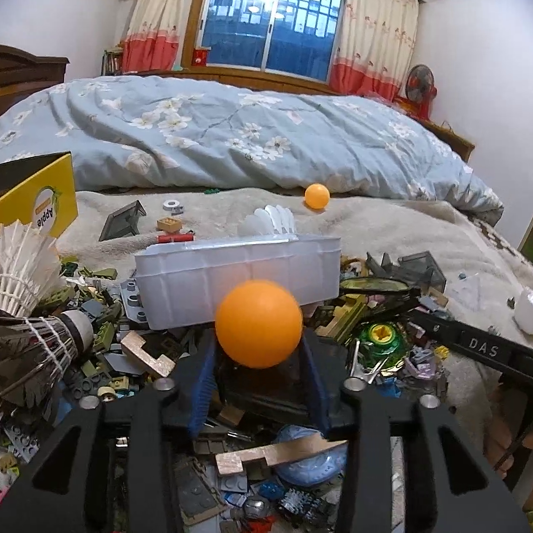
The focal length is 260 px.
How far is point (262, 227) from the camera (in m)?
0.240
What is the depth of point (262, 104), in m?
0.481
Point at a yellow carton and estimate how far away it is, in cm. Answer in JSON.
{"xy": [54, 203], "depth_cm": 23.2}
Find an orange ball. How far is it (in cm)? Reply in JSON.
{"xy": [259, 328], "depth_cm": 9.4}
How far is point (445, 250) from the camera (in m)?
0.347
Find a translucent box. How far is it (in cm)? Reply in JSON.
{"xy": [235, 275], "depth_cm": 12.3}
